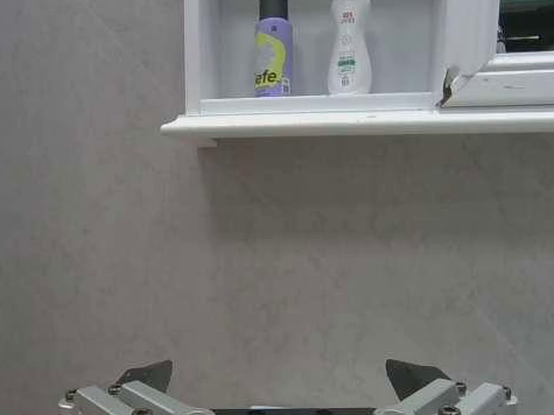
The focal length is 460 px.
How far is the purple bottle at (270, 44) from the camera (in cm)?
53.9
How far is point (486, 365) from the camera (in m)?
0.592
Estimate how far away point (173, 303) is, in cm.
66.0
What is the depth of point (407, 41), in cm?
56.5
